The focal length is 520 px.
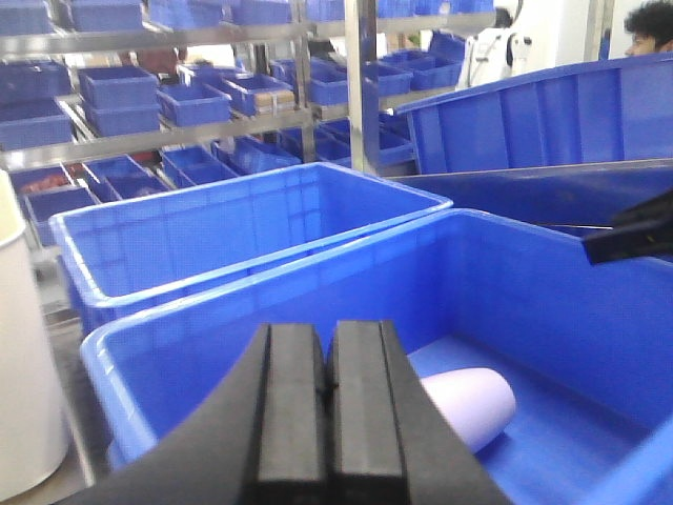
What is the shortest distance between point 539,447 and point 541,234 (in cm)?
20.0

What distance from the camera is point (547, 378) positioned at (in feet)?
1.81

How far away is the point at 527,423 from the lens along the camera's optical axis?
49.7 centimetres

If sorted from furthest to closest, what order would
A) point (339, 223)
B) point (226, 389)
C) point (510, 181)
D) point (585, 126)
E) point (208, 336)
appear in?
point (339, 223)
point (585, 126)
point (510, 181)
point (208, 336)
point (226, 389)

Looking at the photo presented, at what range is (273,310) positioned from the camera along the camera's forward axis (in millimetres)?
472

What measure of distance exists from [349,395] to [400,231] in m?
0.47

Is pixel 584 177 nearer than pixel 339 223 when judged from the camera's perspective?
Yes

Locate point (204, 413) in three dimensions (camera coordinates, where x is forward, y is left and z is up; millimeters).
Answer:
(84, 20, -30)

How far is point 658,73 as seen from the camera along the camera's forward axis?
0.79m

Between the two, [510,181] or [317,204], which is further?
[317,204]

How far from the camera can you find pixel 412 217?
600 mm

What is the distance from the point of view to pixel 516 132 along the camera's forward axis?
0.78 meters

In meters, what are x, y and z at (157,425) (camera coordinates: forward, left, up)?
(0.427, 0.142, -0.162)

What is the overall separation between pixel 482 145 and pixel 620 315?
42.9cm

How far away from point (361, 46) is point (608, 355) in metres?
0.58

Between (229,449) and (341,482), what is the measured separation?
16mm

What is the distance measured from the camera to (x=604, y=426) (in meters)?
0.48

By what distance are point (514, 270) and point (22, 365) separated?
1.551ft

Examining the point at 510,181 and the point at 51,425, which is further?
the point at 510,181

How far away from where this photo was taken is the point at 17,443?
43.6 centimetres

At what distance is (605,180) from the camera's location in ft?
1.83

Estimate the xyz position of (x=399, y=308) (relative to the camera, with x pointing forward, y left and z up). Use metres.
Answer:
(0.575, -0.077, -0.089)

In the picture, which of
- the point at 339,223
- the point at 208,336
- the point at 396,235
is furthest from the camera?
the point at 339,223
